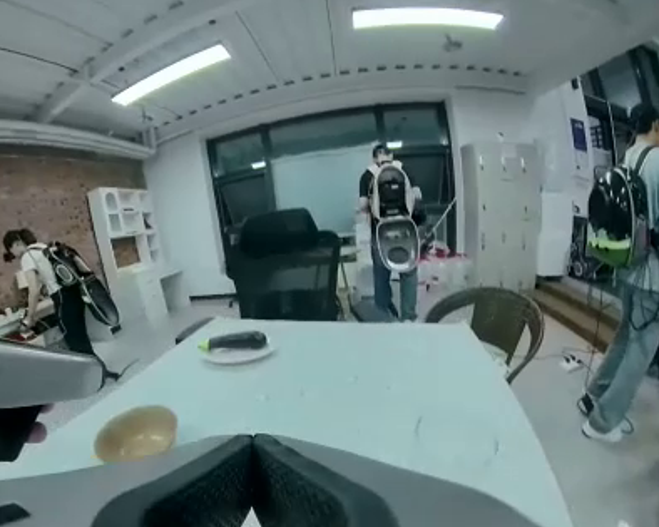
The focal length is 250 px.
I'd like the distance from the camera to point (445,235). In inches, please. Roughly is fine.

150 inches

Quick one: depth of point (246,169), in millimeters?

3747 millimeters

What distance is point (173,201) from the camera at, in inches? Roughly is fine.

137 inches

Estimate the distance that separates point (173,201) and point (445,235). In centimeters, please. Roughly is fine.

412 centimeters

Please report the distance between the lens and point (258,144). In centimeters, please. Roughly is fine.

370 centimeters

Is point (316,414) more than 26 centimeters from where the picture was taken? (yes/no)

yes

